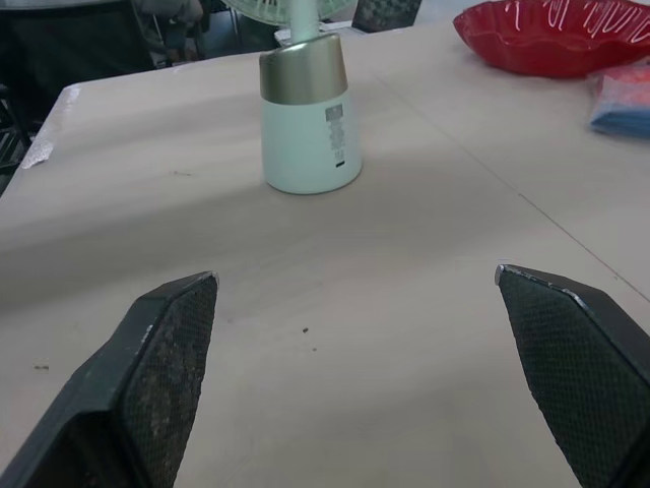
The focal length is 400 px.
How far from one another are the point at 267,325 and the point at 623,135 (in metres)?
0.345

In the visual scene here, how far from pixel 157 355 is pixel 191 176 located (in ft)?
0.975

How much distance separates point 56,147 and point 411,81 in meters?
0.397

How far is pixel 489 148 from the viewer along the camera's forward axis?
1.106 ft

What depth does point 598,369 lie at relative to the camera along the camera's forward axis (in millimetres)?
65

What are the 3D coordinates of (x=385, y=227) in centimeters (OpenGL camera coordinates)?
(4.1, 1.3, -26.9)

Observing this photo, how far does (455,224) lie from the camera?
26.5cm

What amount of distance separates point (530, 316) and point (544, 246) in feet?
0.597

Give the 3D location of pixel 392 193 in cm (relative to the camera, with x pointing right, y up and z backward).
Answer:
(5.1, 3.9, -29.8)

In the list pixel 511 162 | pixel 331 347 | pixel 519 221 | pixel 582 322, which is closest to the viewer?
pixel 582 322

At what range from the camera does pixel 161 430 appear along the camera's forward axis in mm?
66

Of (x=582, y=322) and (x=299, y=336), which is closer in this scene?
(x=582, y=322)

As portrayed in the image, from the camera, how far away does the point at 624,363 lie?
60mm

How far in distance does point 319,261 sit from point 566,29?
0.532 metres

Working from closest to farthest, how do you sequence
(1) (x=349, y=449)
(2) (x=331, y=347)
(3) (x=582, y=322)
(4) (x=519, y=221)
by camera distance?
(3) (x=582, y=322) < (1) (x=349, y=449) < (2) (x=331, y=347) < (4) (x=519, y=221)

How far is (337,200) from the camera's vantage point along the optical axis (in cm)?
29.6

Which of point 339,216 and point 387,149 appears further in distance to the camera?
point 387,149

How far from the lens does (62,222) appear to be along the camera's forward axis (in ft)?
0.994

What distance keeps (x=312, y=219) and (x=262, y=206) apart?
0.042m

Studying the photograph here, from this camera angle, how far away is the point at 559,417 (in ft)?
0.249

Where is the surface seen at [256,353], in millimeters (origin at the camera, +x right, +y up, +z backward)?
(-34, -54, -200)

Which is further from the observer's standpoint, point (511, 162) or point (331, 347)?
point (511, 162)

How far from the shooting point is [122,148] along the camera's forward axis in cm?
39.3
